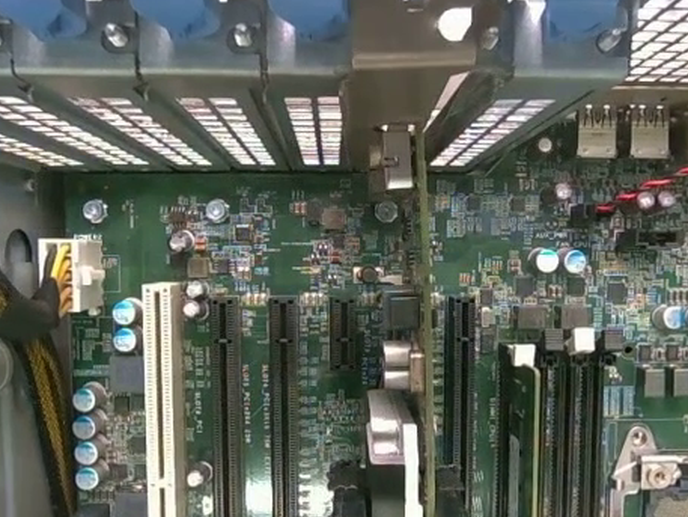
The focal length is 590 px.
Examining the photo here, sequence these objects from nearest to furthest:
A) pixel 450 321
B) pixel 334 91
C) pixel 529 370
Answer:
pixel 334 91
pixel 529 370
pixel 450 321

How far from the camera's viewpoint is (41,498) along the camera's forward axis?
196mm

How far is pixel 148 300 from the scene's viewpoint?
0.195 metres

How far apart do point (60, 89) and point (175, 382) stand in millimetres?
117

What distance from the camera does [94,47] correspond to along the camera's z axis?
9.9cm

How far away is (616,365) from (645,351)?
11mm

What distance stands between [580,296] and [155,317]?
147 millimetres

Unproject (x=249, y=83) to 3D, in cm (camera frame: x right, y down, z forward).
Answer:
(-1.6, -3.0, 10.6)

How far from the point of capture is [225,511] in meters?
0.206

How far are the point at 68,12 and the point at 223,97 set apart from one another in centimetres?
3.0

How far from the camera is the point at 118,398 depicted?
0.675 feet

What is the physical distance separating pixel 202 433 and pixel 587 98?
163mm

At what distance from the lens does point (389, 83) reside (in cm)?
10.7

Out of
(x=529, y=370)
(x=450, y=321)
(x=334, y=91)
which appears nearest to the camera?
(x=334, y=91)

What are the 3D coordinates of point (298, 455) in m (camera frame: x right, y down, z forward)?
(-0.016, 0.070, 0.208)

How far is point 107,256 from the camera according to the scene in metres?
0.207

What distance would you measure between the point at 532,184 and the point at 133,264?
142 millimetres

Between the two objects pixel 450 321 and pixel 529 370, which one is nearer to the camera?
pixel 529 370

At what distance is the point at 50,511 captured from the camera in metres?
0.202

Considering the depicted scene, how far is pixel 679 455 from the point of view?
0.209m

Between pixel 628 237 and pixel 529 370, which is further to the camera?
pixel 628 237

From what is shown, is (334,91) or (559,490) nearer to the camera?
(334,91)

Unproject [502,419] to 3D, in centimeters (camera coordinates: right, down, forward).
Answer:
(5.6, 5.7, 20.6)
